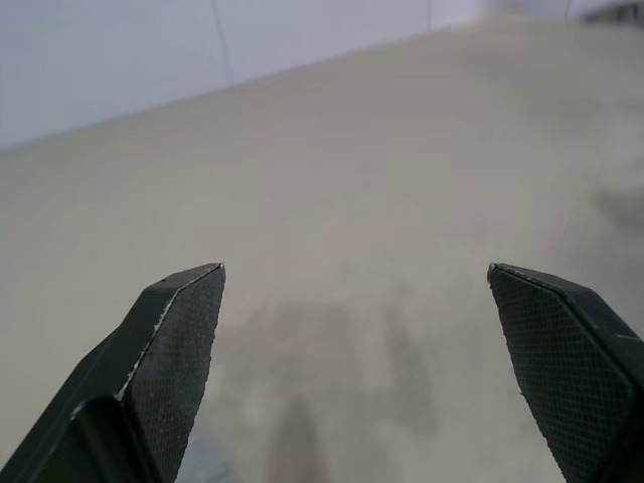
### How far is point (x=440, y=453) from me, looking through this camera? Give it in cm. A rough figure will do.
I'd say 16 cm.

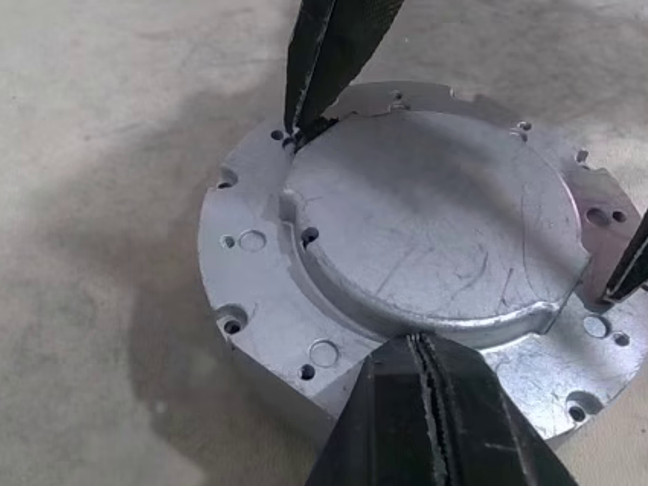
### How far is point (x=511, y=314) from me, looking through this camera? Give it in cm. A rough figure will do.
I'd say 10 cm.

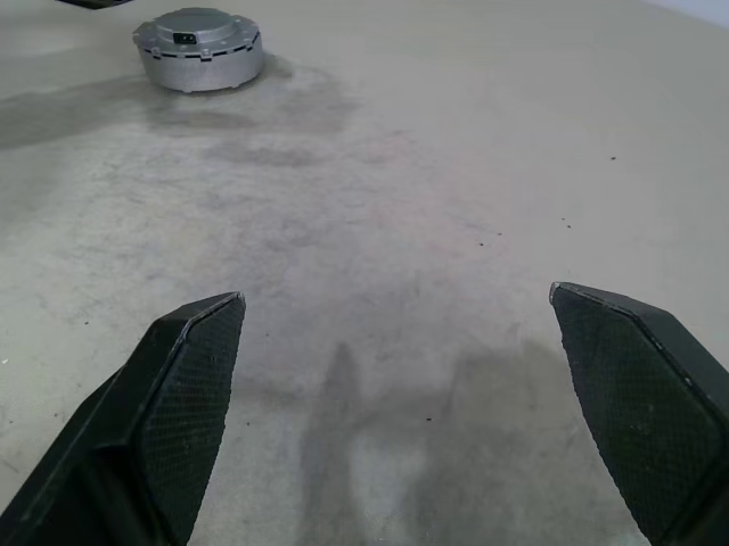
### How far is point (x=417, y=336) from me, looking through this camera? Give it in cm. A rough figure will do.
I'd say 19 cm.

